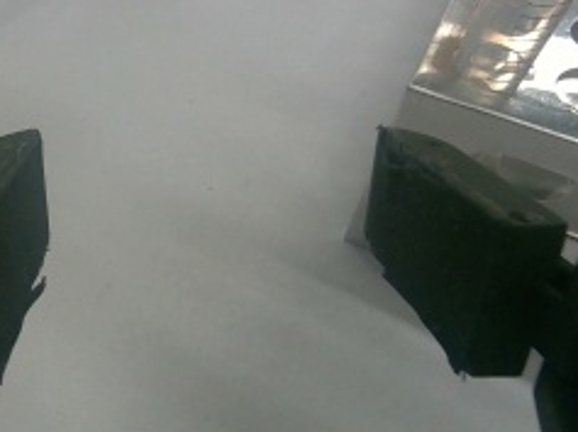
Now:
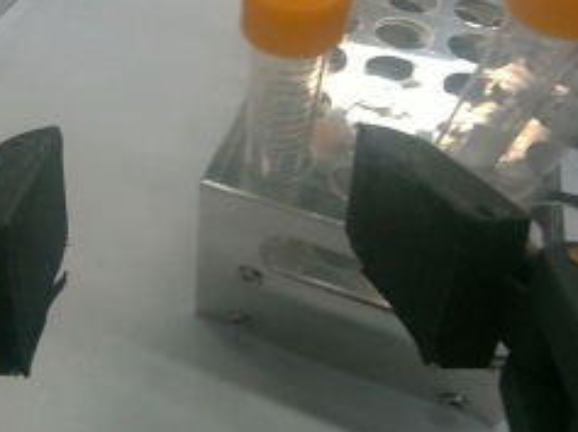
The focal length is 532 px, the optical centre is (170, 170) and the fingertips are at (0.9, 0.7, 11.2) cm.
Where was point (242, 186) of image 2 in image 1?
[454, 92]
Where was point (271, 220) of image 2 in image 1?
[484, 131]
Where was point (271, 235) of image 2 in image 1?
[477, 149]
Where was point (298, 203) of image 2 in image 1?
[522, 112]
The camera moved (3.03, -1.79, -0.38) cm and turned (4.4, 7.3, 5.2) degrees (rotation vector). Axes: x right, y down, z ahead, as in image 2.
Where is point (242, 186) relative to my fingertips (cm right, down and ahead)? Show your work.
Same point in image 1: (454, 92)
Lens distortion: small
With the camera's turn undone = (454, 92) rotated by (-4.4, -7.3, -5.2) degrees = (364, 116)
Shift in x = 364 - 242 = 122 px
Pixels from centre = 364 - 170 = 194 px
Depth = (focal length · move right - pixels from centre · move ahead) / shift = (532 · 3.03 - 194 · (-0.38)) / 122 = (1611.96 - (-73.72)) / 122 = 1685.68 / 122 = 13.8 cm
Right of the camera = (x - centre x) · depth / focal length = (242 - 170) · 13.8 / 532 = 1.9 cm
Down from the camera = (y - centre y) · depth / focal length = (186 - 170) · 13.8 / 532 = 0.4 cm
From the fingertips = (right, down, depth) - fingertips = (1.9, 0.4, 13.8) - (0.9, 0.7, 11.2) = (1.0, -0.3, 2.6) cm
If I closed now, would that point be between the fingertips? no
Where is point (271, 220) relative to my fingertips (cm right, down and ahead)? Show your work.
Same point in image 1: (484, 131)
Lens distortion: small
With the camera's turn undone = (484, 131) rotated by (-4.4, -7.3, -5.2) degrees = (395, 150)
Shift in x = 395 - 271 = 124 px
Pixels from centre = 395 - 170 = 225 px
Depth = (focal length · move right - pixels from centre · move ahead) / shift = (532 · 3.03 - 225 · (-0.38)) / 124 = (1611.96 - (-85.5)) / 124 = 1697.46 / 124 = 13.7 cm
Right of the camera = (x - centre x) · depth / focal length = (271 - 170) · 13.7 / 532 = 2.6 cm
Down from the camera = (y - centre y) · depth / focal length = (220 - 170) · 13.7 / 532 = 1.3 cm
From the fingertips = (right, down, depth) - fingertips = (2.6, 1.3, 13.7) - (0.9, 0.7, 11.2) = (1.7, 0.6, 2.5) cm
If I closed now, would that point be between the fingertips? no
